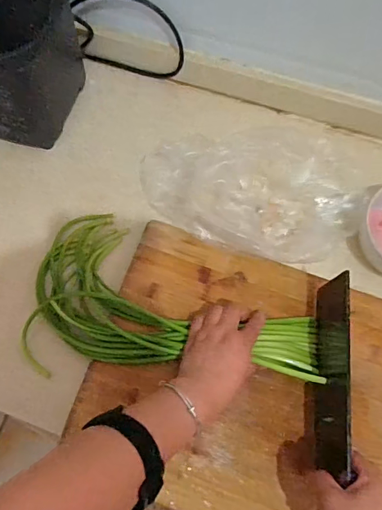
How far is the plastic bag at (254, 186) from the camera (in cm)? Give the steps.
Opposite edges: (145, 155), (355, 221)
Real size ≈ 29.2 cm
Size in pixels = √((355 - 145)² + (221 - 155)²) = 220 px
Focal length ≈ 430 px
Distance from the camera = focal length · real size / size in pixels = 430 · 29.2 / 220 = 57.1 cm
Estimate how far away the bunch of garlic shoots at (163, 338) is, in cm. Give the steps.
Opposite edges: (23, 327), (316, 333)
Real size ≈ 36.7 cm
Size in pixels = √((316 - 23)² + (333 - 327)²) = 293 px
Distance from the camera = focal length · real size / size in pixels = 430 · 36.7 / 293 = 53.9 cm
